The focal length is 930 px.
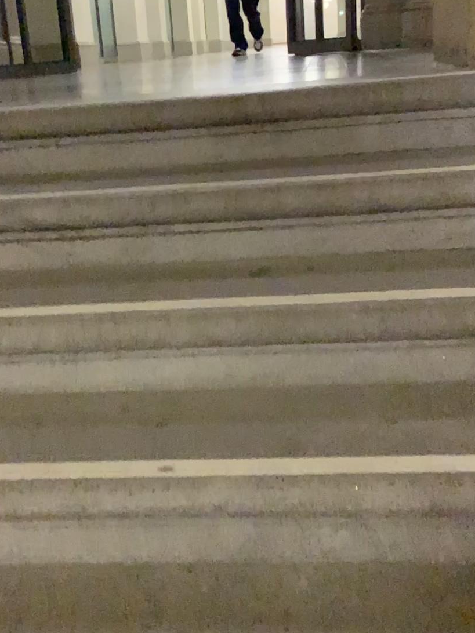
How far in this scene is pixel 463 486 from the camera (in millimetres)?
1268

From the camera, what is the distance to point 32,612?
1.27 meters

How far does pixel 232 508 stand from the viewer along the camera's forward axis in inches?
51.8

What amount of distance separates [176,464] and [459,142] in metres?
0.97

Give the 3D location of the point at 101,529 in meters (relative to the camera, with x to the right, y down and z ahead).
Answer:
(-0.20, 0.32, 1.38)

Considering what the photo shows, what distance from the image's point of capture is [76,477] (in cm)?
133

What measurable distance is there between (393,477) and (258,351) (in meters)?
0.39

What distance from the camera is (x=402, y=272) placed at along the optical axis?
5.77ft

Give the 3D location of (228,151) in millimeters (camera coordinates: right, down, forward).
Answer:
(-21, -366, 2057)

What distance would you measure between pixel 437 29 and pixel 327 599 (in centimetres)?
199

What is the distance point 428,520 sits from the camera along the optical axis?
4.36 ft

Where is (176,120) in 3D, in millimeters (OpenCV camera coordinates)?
(-142, -451, 2141)

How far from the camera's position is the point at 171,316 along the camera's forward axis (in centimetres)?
159

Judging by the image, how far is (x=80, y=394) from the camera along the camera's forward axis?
161 cm

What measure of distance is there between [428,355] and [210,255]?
491 mm

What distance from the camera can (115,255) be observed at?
1838mm
